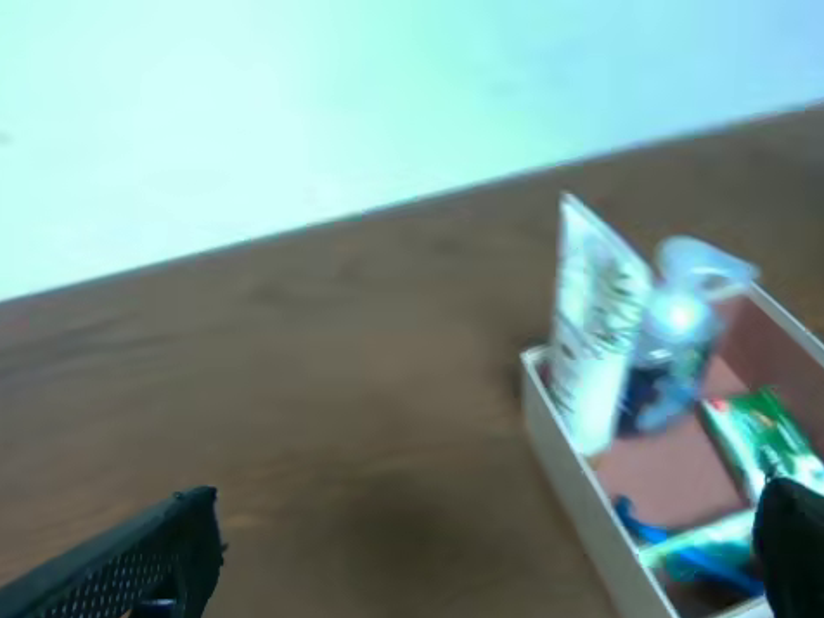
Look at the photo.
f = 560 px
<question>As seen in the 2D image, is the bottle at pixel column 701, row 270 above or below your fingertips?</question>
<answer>above</answer>
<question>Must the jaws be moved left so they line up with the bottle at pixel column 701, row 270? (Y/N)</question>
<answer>N</answer>
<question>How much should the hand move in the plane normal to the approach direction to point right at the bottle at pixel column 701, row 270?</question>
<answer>13 centimetres to the right and 5 centimetres down</answer>
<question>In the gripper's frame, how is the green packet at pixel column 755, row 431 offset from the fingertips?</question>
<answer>20 centimetres to the right, 18 centimetres down and 26 centimetres forward</answer>
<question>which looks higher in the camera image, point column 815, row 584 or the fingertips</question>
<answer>the fingertips</answer>
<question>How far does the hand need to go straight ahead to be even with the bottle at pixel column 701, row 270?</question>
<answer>around 24 centimetres</answer>
